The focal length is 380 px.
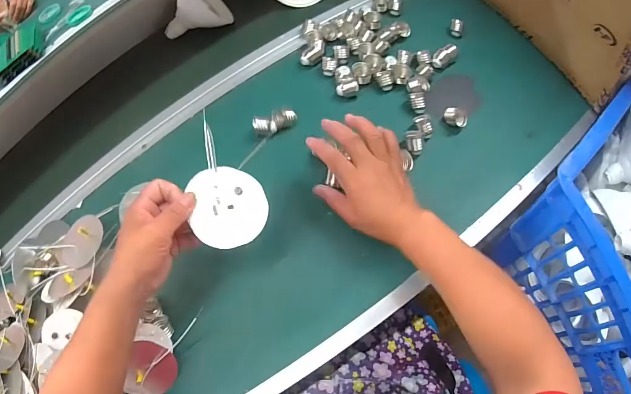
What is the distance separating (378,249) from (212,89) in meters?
0.334

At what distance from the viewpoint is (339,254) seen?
18.15 inches

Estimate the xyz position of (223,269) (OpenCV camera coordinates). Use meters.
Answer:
(-0.109, 0.087, 0.440)

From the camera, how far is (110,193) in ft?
1.638

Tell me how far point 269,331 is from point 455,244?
23.4cm

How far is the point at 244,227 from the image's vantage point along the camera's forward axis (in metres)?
0.348

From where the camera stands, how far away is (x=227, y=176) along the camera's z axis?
36.4 centimetres

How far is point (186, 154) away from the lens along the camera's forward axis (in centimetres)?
52.6

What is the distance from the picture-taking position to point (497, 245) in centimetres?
58.1

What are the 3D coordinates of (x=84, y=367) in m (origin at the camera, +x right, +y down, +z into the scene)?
(-0.184, 0.135, 0.243)

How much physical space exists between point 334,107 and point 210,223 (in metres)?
0.274

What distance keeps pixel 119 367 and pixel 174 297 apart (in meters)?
0.150

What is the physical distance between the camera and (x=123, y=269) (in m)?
0.291

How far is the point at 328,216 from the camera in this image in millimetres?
474

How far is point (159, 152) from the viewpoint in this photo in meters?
0.521

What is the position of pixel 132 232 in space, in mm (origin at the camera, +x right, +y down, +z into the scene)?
(-160, 28, 307)
